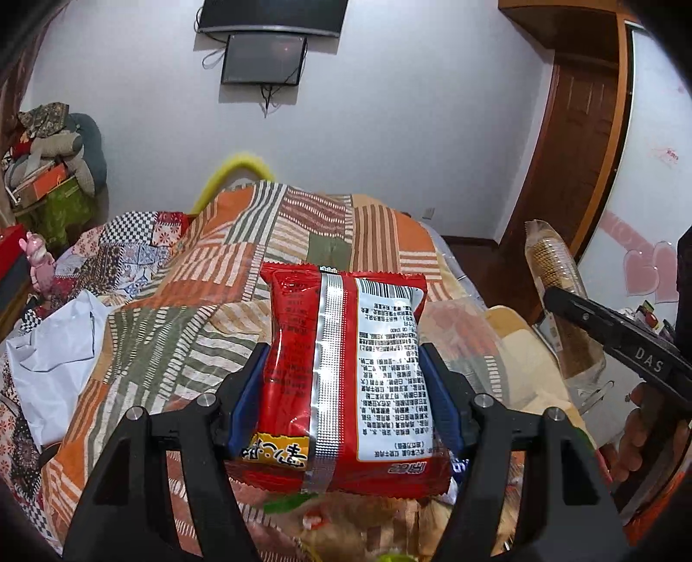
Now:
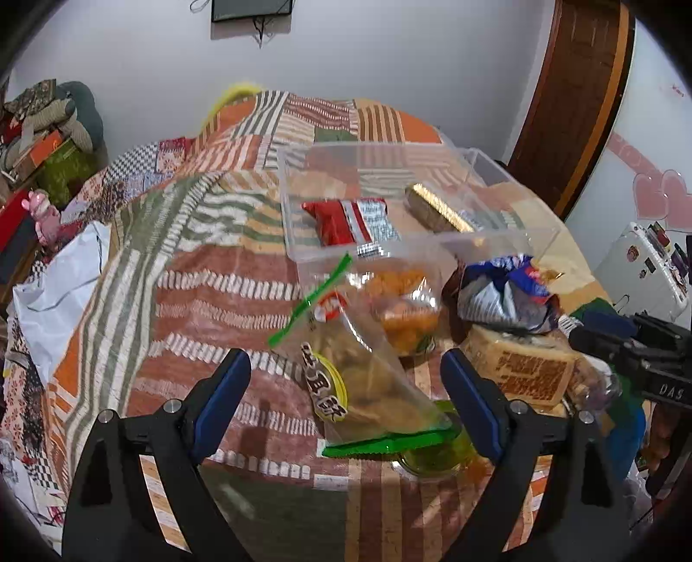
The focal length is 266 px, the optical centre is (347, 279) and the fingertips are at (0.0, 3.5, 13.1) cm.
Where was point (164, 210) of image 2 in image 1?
[159, 347]
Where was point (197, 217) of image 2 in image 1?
[190, 364]
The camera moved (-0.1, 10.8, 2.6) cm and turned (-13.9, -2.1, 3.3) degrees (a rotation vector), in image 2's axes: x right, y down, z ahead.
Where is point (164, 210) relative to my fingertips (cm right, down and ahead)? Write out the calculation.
In image 1: (159, 347)
Lens distortion: too large to triangulate
Depth by eye ≈ 24.4 cm
Right of the camera ≈ -20.8 cm
Down from the camera ≈ -7.8 cm
From the fingertips = (right, down, depth) - fingertips = (-20.8, -7.8, 24.4) - (0.0, 3.5, 13.1) = (-20.8, -11.3, 11.3) cm
Between the fingers? no
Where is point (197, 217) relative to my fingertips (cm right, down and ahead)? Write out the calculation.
In image 1: (190, 364)
Lens distortion: too large to triangulate
Depth by eye ≈ 25.2 cm
Right of the camera ≈ -16.4 cm
Down from the camera ≈ -6.8 cm
From the fingertips = (right, down, depth) - fingertips = (-16.4, -6.8, 25.2) - (0.0, 3.5, 13.1) = (-16.4, -10.3, 12.1) cm
Between the fingers? no
